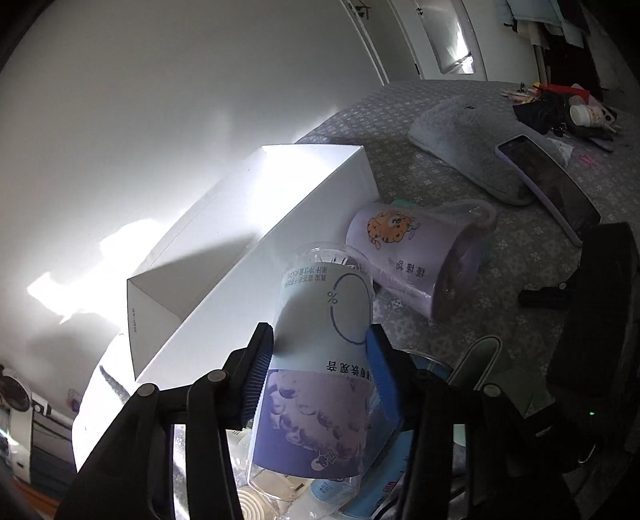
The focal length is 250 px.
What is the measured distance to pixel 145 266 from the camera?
30.1 centimetres

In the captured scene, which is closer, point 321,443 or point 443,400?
point 443,400

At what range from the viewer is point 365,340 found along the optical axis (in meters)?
0.12

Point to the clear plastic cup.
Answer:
(320,360)

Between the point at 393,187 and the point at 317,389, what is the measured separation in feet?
1.09

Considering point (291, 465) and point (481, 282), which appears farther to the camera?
point (481, 282)

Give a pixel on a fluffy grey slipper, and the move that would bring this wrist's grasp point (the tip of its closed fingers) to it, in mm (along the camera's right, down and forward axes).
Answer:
(472, 144), offset (238, -235, 164)

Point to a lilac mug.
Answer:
(412, 260)

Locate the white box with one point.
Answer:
(256, 240)

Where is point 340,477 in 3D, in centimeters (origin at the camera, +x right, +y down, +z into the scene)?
(0.9, 8.4, 7.8)

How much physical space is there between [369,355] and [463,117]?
0.45m

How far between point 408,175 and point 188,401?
39.8 centimetres

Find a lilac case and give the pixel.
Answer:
[548,188]

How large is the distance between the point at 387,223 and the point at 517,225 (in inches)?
6.88

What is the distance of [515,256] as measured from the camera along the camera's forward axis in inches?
8.11

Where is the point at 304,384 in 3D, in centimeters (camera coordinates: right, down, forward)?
(-0.6, 4.7, 10.0)

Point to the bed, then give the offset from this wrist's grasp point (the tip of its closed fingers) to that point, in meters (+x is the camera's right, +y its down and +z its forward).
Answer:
[420, 168], offset (0.164, -0.206, 0.224)

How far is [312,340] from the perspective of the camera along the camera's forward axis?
11.2cm

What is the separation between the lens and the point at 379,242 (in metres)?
0.21

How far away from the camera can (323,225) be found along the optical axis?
0.760 feet

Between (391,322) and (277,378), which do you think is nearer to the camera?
(277,378)

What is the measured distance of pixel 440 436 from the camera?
49 millimetres

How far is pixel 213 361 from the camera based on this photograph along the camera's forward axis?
202 mm
